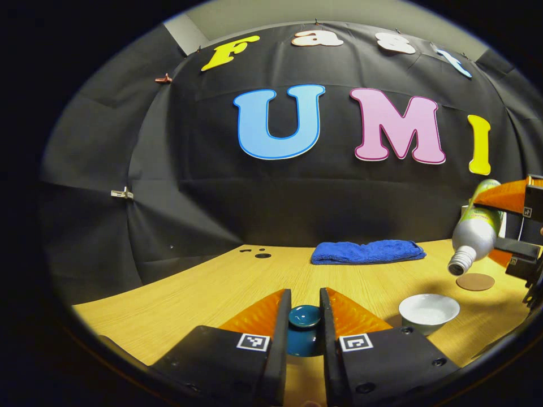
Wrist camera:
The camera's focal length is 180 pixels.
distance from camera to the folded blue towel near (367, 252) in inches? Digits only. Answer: 19.7
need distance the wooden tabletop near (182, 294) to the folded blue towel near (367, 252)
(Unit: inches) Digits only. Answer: 21.5
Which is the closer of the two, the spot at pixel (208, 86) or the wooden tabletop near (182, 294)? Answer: wooden tabletop near (182, 294)
